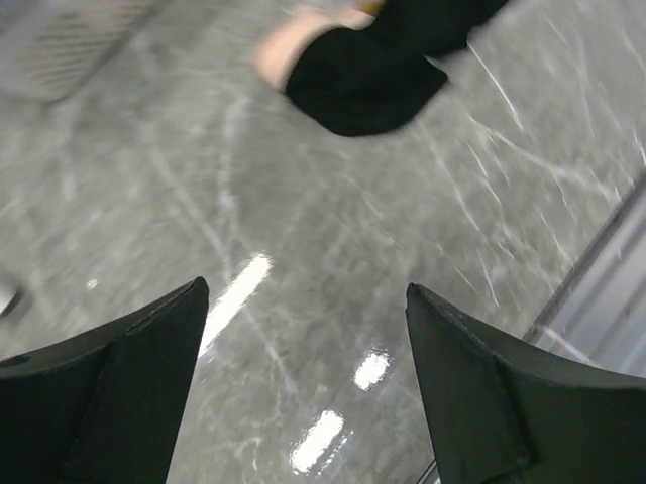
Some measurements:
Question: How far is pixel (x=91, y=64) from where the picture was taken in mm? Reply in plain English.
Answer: Roughly 332 mm.

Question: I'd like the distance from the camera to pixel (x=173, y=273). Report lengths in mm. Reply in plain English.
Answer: Roughly 323 mm.

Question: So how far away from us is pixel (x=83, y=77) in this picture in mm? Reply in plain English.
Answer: 338 mm or so.

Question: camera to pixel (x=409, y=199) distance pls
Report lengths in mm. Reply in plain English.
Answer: Roughly 334 mm from the viewpoint.

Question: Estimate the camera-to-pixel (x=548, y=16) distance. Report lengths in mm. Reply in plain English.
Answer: Pixel (x=548, y=16) sits about 355 mm away.

